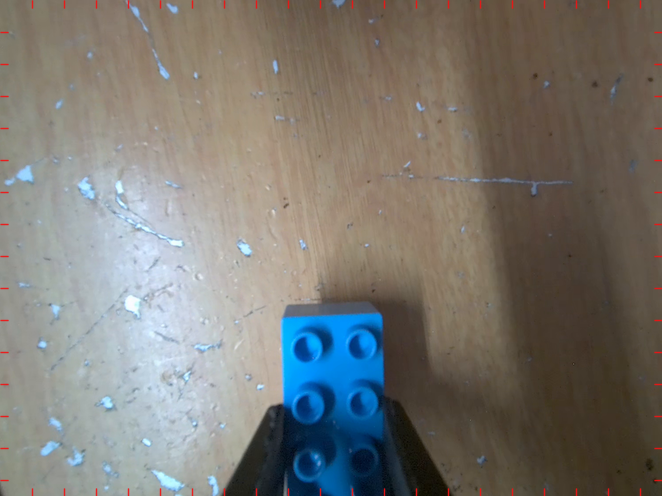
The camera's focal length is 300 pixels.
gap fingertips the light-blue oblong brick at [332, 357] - 0.9 inches
